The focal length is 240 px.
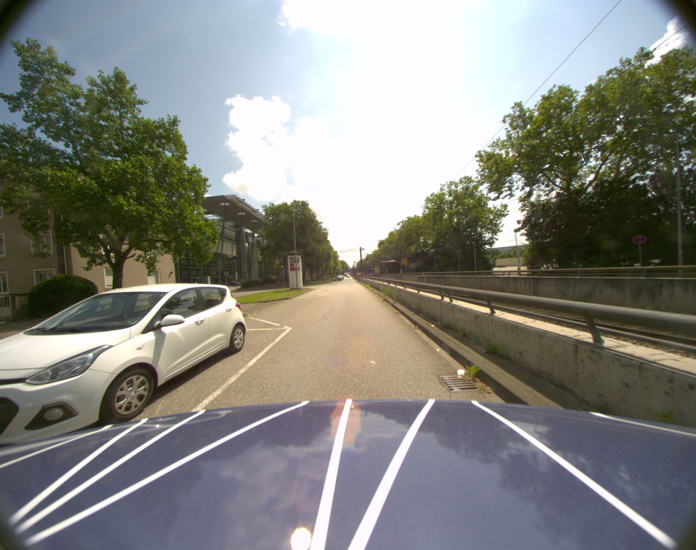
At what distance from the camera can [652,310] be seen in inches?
333

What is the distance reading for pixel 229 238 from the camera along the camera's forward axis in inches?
2639

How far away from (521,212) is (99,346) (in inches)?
1359

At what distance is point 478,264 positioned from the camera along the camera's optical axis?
40.6 meters

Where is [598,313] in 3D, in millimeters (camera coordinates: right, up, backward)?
(9926, -1413, -9721)

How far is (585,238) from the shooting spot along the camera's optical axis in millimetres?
21177

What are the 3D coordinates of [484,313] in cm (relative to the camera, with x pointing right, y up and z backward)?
(235, -61, -427)

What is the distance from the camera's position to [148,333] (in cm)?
305

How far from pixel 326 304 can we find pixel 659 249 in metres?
22.6

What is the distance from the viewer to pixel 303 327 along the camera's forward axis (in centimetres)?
788

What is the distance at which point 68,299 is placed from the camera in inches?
649

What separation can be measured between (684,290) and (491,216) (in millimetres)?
39479

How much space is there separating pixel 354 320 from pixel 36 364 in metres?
7.08

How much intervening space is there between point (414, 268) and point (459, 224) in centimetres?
3185

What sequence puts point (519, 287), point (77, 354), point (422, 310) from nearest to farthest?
point (77, 354)
point (422, 310)
point (519, 287)

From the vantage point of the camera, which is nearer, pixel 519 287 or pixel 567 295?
pixel 567 295

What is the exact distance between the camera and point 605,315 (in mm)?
9217

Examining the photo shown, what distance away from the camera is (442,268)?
57.6m

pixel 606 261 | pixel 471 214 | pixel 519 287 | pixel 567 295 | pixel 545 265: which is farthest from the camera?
pixel 471 214

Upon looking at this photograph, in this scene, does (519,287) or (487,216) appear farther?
(487,216)

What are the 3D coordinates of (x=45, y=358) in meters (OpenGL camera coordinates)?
(-3.14, -0.83, -2.53)

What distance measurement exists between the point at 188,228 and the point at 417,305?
1735 centimetres

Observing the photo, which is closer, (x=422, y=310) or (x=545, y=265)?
(x=422, y=310)
